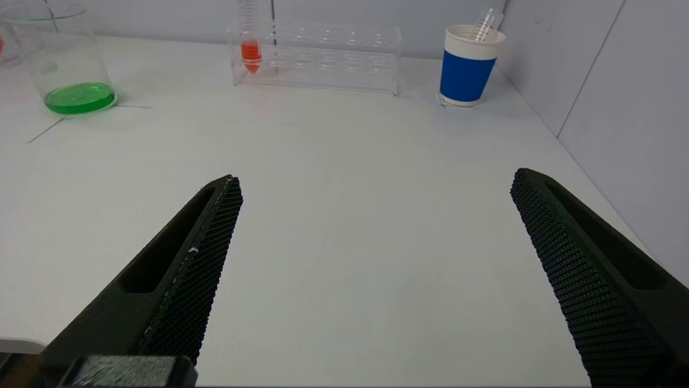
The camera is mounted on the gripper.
The z-distance from the camera to pixel <99, 369> is 2.4 inches.
Pixel <498, 127> has a depth from the camera of 18.1 inches.
With pixel <454, 307> set to zero depth, pixel <253, 161> sits at 4.9 inches.
